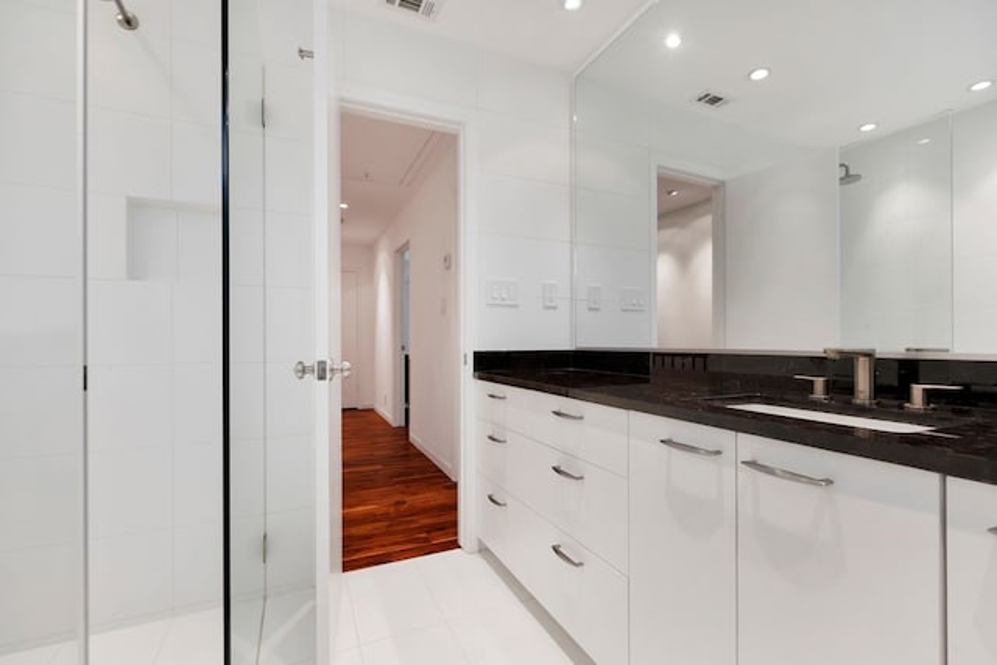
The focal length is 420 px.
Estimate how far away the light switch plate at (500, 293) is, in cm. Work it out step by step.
Opposite edges: (485, 293), (518, 293)
Actual size ≈ 16.6 cm
Size in the image = 518 - 485 = 33 px
Distance from the camera = focal length · actual size / size in the image = 420 · 16.6 / 33 = 211.3 cm
